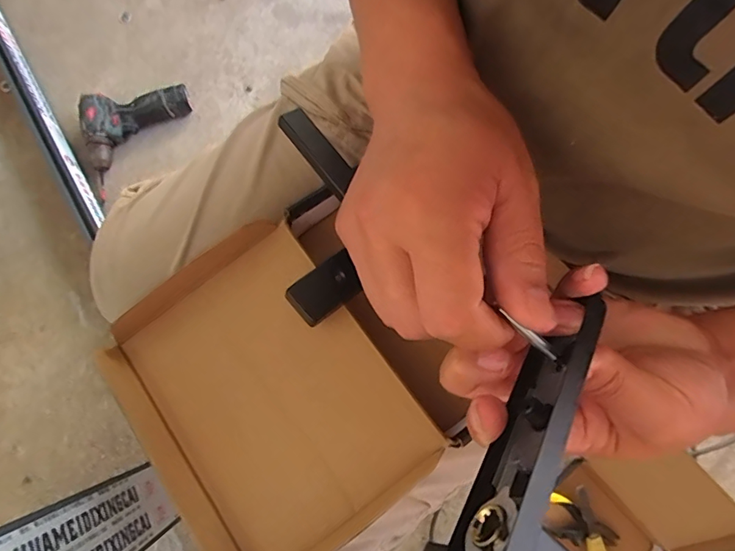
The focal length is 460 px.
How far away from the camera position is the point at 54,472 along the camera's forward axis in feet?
2.728

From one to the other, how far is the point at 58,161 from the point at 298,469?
0.828 metres

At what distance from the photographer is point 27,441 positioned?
0.805 metres

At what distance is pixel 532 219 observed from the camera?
20.2 centimetres

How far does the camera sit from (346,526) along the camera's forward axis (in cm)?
28.1

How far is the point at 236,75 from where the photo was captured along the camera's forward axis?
947 millimetres

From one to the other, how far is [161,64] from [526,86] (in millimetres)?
902

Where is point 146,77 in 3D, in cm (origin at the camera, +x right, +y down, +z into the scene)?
(-45.4, -40.8, 93.8)

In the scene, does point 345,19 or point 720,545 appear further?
point 345,19

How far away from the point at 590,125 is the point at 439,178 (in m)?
0.133

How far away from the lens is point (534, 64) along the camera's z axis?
0.279 metres

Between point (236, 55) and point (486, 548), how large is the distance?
1019mm

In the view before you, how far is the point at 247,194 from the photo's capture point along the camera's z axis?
0.338 m

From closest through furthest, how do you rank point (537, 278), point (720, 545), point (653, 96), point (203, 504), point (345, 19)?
point (537, 278) < point (653, 96) < point (203, 504) < point (720, 545) < point (345, 19)

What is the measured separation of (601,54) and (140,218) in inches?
12.56

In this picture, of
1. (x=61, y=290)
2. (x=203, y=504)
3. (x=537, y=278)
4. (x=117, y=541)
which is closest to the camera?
(x=537, y=278)

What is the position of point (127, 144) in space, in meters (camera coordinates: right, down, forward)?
(-0.474, -0.258, 0.900)

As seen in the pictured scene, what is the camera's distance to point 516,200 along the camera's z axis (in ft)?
0.665

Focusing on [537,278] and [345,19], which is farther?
[345,19]

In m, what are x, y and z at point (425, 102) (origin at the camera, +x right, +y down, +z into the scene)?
(0.027, -0.083, 0.220)

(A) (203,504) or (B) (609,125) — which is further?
(A) (203,504)

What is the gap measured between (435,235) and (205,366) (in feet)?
0.634

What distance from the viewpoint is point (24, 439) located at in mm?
804
